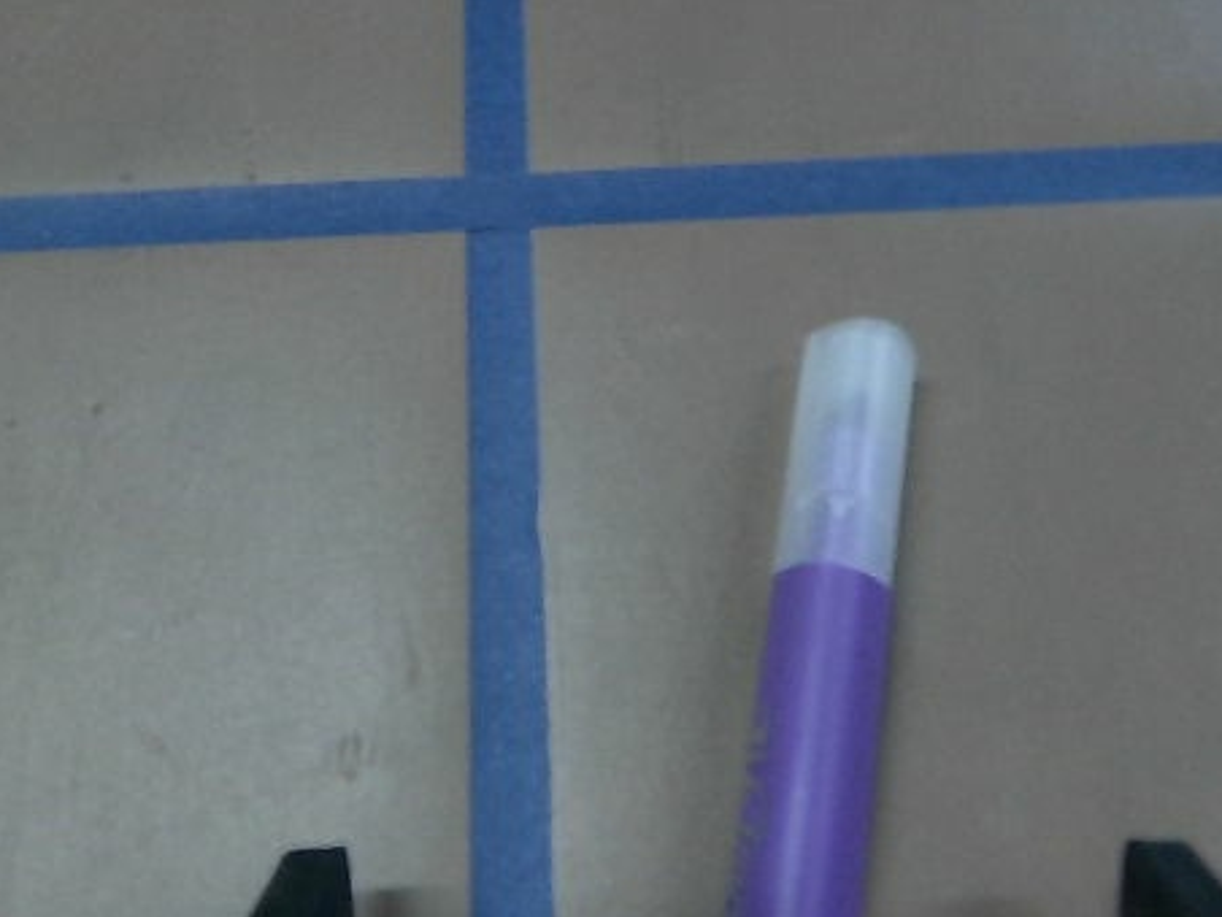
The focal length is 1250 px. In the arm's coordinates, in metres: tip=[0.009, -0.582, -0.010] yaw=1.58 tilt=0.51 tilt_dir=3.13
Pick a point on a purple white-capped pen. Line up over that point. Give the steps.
Purple white-capped pen: pixel (828, 701)
Spot straight below the gripper: (741, 857)
Error right in the picture ≈ 0.010 m
Error up in the picture ≈ 0.017 m
Picture right, in the arm's axes = (cos(yaw), sin(yaw)) = (cos(1.58), sin(1.58)) = (-0.009, 1.000)
Picture up, in the arm's axes = (-sin(yaw), cos(yaw)) = (-1.000, -0.009)
Move = error right * picture right + error up * picture up = 0.010 * (-0.009, 1.000) + 0.017 * (-1.000, -0.009) = (-0.017, 0.010) m
Target = tip + move = (0.009, -0.582) + (-0.017, 0.010) = (-0.008, -0.572) m
Length of the move = sqrt((-0.017)^2 + 0.010^2) = 0.01972 m
Lined up already (within 0.02 m)? 0.01972 < 0.02, so yes
